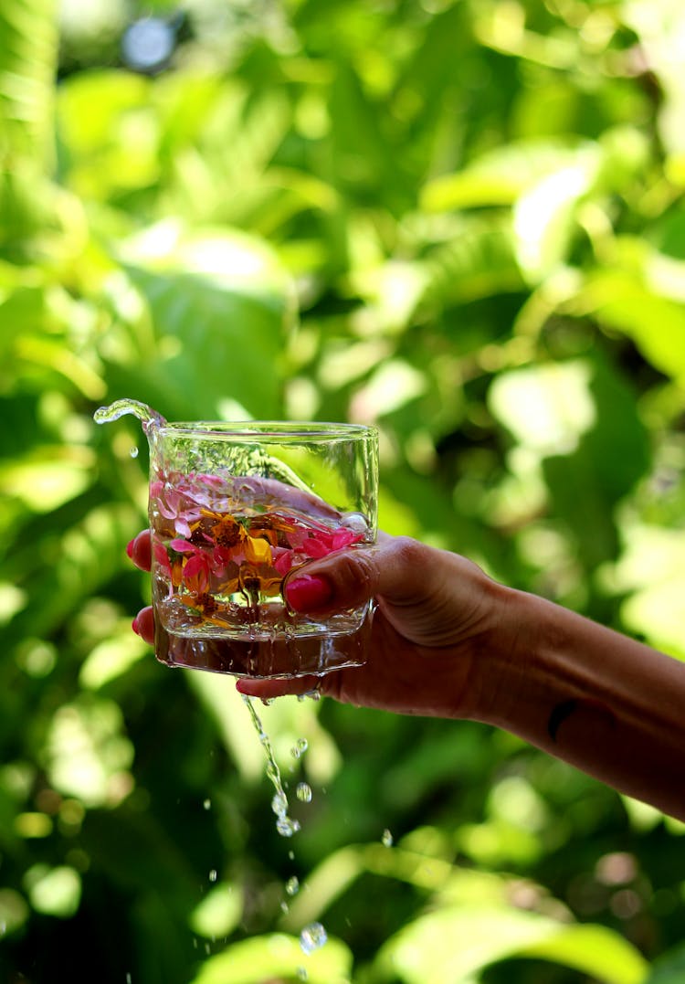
What's the grasp width for the clear glass tumbler? Measure in centimetres. Answer in JSON.
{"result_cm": 7.8}
Find the distance between the clear glass tumbler and the camera. Measure in centimetres. Answer in JSON.
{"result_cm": 61.2}
How long is the glass base, as best you can tell? Measure in centimetres. Answer in JSON.
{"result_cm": 7.6}
